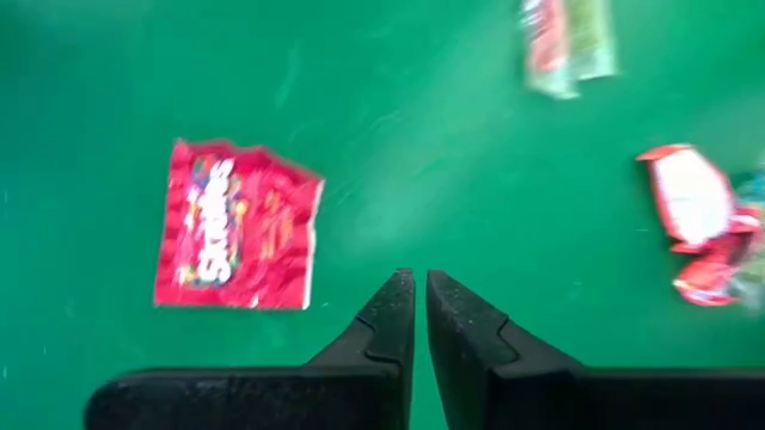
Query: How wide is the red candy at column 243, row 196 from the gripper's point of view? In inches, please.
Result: roughly 2.9 inches
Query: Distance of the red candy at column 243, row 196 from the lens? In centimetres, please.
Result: roughly 19.6 centimetres
